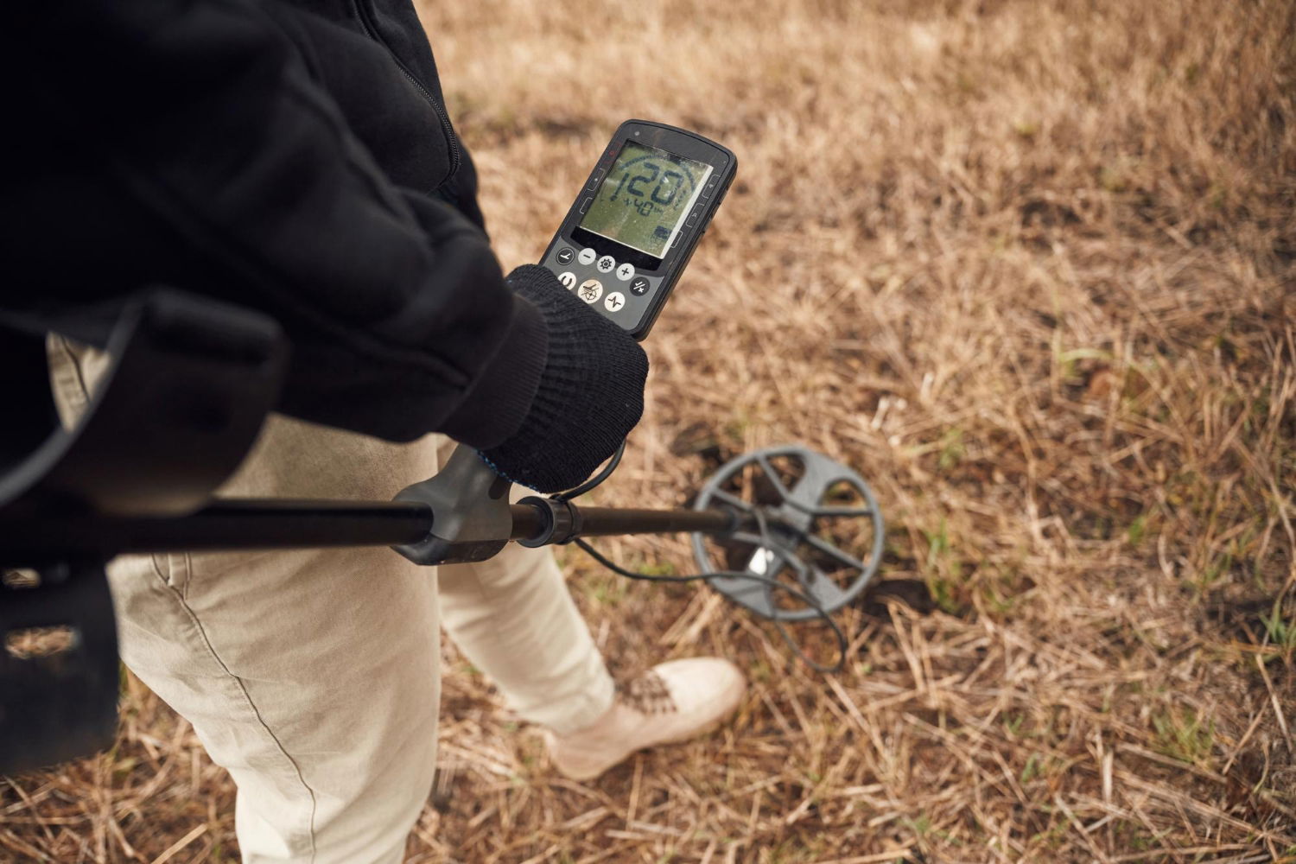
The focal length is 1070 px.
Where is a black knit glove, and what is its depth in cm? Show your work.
Position in the image: (573, 391)
Edges: (560, 490), (581, 301)
Size in pixels = sqrt((581 - 560)^2 + (490 - 301)^2) = 190 px
Real size ≈ 11.5 cm
Depth = focal length * real size / size in pixels = 1070 * 11.5 / 190 = 64.8 cm
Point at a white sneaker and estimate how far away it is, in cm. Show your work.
Position in the image: (652, 714)
Edges: (554, 763), (740, 672)
Size in pixels = sqrt((740 - 554)^2 + (763 - 672)^2) = 207 px
Real size ≈ 21.0 cm
Depth = focal length * real size / size in pixels = 1070 * 21.0 / 207 = 108.6 cm
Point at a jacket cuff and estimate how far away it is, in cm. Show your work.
Position in the image: (505, 384)
Edges: (471, 446), (539, 313)
Size in pixels = sqrt((539 - 471)^2 + (446 - 313)^2) = 149 px
Real size ≈ 8.2 cm
Depth = focal length * real size / size in pixels = 1070 * 8.2 / 149 = 58.9 cm
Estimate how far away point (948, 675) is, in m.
1.11
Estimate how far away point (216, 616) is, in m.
0.61
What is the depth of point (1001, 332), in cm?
131.0
